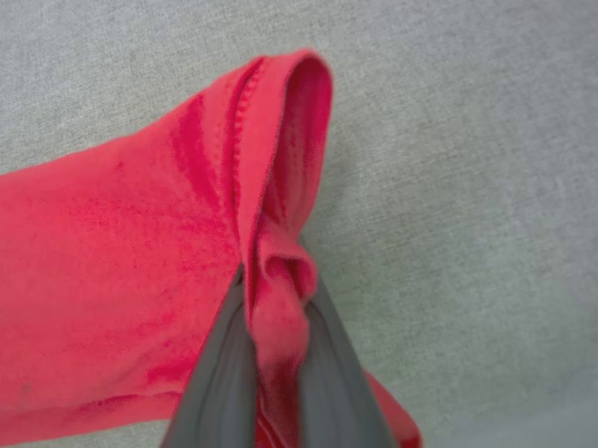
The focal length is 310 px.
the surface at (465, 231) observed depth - 12.9 cm.
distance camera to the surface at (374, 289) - 12.9 cm.
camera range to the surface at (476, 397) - 12.0 cm.
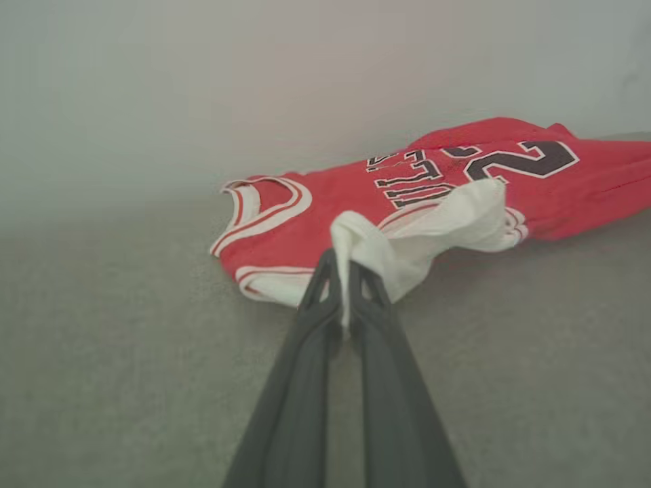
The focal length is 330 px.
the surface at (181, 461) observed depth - 15.4 cm.
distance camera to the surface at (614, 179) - 24.4 cm.
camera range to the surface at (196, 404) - 17.2 cm.
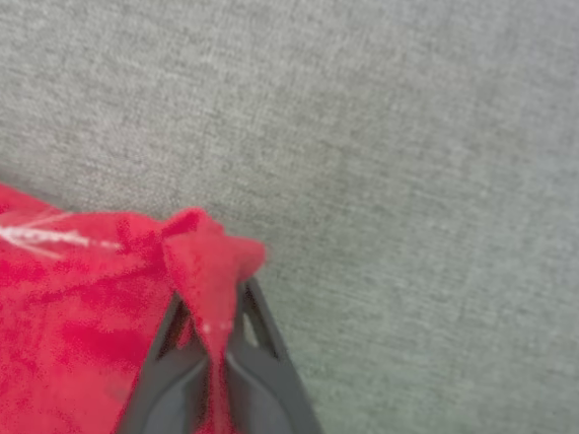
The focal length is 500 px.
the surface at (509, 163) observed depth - 13.9 cm.
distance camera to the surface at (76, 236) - 10.3 cm.
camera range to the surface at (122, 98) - 11.7 cm.
